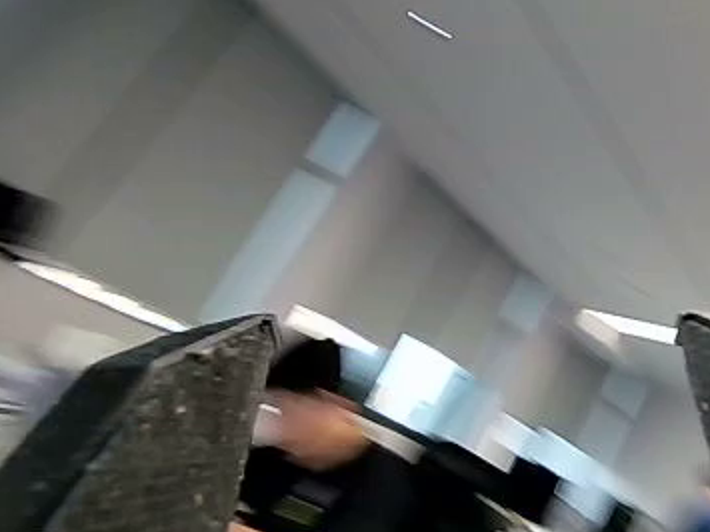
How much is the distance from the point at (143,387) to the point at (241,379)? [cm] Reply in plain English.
It comes to 2.1 cm.
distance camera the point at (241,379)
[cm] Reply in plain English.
Looks like 8.8 cm.
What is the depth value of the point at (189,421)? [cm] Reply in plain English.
I'd estimate 7.5 cm.
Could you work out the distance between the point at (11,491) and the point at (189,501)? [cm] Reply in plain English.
They're about 2.2 cm apart.
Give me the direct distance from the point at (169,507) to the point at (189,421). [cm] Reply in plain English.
It comes to 1.0 cm.
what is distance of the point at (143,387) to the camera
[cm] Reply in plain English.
Estimated at 6.8 cm.
